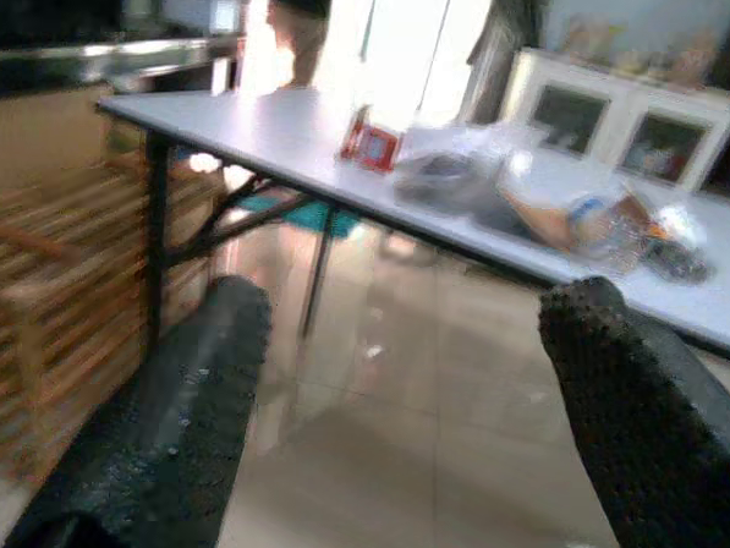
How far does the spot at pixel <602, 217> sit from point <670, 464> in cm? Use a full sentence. The vector from point <670, 464> to the spot at pixel <602, 217> has a length of 46.8cm.
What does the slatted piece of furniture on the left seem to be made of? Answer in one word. Wood
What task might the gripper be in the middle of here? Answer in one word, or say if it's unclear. Unclear
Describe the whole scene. Two dark, textured gripper fingers point into a bright room with a shiny tiled floor. A long white folding table with dark legs crosses the view, holding a small red item and a blurry jumble of clear, grey and brown things. There is a brown slatted piece of furniture on the left and a white cabinet with dark panels behind the table.
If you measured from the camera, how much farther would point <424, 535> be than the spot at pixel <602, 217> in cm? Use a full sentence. The difference in camera distance, point <424, 535> minus the spot at pixel <602, 217>, is 44.2cm.
